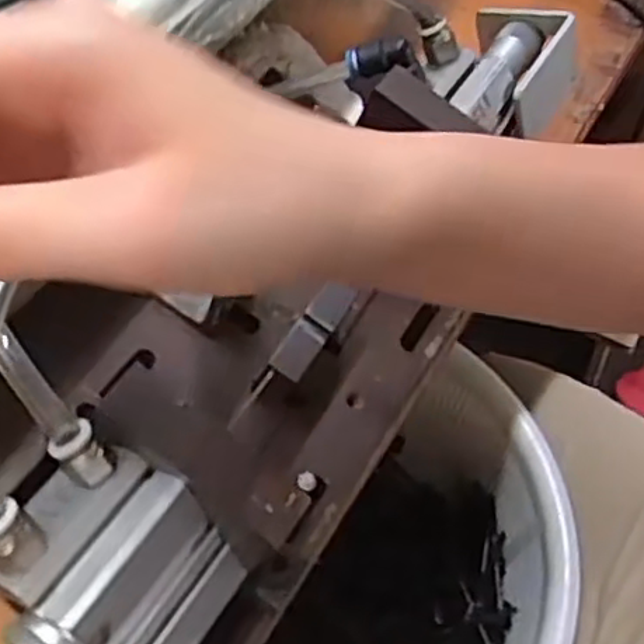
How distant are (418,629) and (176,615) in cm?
32.8

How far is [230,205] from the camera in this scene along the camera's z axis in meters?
0.177

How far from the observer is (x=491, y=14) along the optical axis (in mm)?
448

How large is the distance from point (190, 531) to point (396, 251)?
0.397 ft

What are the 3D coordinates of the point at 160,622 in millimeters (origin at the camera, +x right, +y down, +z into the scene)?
(-49, 91, 272)

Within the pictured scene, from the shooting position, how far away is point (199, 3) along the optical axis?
326mm

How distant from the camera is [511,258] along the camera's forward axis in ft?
0.823

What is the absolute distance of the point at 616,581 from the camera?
512mm

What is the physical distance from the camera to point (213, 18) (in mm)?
332

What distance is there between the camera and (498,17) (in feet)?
1.464

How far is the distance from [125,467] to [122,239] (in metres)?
0.121

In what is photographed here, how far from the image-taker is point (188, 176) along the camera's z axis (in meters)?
0.174

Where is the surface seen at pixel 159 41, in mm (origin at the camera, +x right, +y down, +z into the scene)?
(-36, -62, 187)

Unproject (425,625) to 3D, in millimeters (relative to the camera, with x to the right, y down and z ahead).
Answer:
(68, 194, 569)

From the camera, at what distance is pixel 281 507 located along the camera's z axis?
0.876 ft
